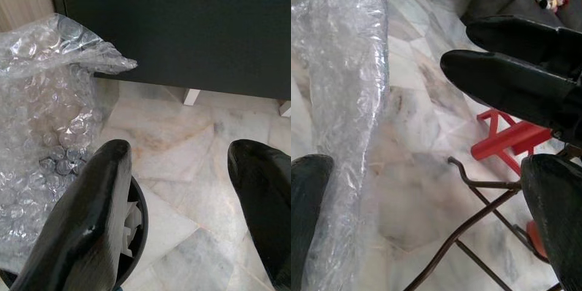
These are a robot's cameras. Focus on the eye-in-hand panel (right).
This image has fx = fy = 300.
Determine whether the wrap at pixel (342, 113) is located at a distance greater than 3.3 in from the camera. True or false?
True.
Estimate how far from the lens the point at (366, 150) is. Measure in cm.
10.3 cm.
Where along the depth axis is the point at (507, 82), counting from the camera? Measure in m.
0.149 m.
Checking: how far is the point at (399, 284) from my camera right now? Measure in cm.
87.0 cm.
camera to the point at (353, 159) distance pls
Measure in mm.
100 mm.
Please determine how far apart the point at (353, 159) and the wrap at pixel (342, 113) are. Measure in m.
0.021 m.
